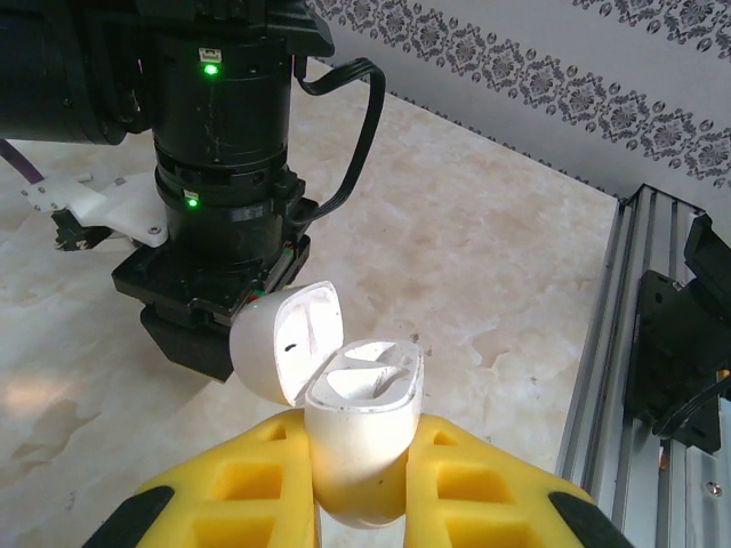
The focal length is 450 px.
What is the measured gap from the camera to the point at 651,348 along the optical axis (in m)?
0.397

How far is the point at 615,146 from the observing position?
0.622 m

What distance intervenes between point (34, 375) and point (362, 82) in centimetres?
57.2

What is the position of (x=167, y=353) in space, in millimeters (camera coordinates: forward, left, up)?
(248, 106, -42)

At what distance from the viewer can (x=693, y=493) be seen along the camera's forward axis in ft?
1.041

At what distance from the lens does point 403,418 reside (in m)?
0.076

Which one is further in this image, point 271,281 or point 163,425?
point 163,425

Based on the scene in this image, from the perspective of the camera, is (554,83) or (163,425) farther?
(554,83)

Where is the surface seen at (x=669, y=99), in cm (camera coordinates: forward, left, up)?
(56.2, -39.5, 22.5)

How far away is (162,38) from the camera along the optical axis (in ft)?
0.488

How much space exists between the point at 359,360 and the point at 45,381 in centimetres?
27.2

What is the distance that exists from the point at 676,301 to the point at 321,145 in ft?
1.291

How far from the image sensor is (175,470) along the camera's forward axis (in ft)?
0.216

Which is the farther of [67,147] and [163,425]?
[67,147]

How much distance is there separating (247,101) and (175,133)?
1.23 inches

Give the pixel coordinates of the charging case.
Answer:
[366, 400]

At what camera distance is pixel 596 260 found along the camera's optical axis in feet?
1.590

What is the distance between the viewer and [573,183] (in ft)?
1.946
